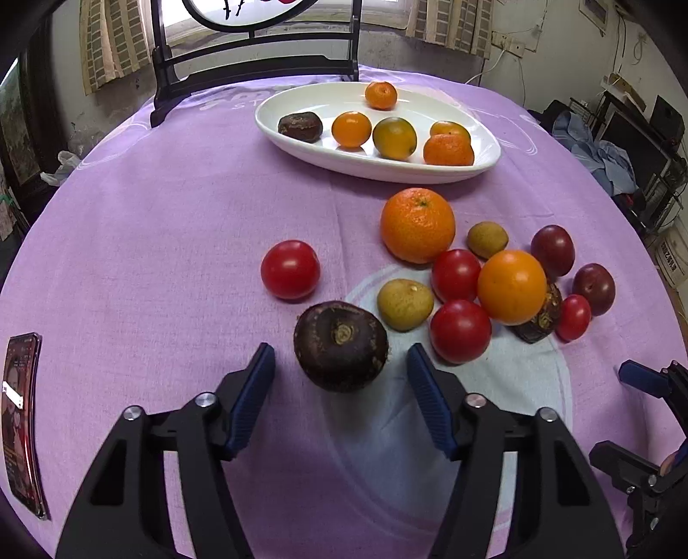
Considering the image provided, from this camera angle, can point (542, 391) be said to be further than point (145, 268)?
No

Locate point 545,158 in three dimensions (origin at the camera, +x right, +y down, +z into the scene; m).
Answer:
(0.315, -0.190, 0.279)

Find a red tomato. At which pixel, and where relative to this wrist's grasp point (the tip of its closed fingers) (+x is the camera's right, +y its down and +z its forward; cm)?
(290, 270), offset (-2.3, -4.1, -0.5)

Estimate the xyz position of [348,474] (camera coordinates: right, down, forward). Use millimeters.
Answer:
(4, 83, 93)

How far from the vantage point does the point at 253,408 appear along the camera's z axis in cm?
8.6

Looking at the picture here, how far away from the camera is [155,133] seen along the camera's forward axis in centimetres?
27.0

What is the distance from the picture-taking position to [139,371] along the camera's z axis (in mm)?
109

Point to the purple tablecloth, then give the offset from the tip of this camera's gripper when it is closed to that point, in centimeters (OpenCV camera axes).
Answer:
[172,241], offset (-11.8, -6.4, 2.8)

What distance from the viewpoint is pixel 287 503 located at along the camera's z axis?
0.083 meters

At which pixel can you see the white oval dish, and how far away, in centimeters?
[374, 170], 16.7 centimeters

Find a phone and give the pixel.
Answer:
(22,422)

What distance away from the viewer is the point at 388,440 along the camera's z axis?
0.336ft

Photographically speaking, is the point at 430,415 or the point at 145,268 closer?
the point at 430,415

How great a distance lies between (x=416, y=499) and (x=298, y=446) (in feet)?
0.196

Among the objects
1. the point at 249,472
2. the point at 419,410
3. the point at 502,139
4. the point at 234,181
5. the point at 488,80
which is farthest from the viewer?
the point at 488,80

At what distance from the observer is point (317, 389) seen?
11.5cm

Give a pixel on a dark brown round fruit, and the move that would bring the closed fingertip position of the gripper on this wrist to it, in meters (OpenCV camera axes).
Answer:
[341, 346], offset (0.001, -0.008, -0.022)

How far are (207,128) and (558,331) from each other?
1.341ft

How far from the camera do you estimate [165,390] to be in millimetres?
106

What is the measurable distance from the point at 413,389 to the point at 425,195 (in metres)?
0.104

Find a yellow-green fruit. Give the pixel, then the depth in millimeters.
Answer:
(405,304), 119 millimeters

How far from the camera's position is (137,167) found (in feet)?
0.709

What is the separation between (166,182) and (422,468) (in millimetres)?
288
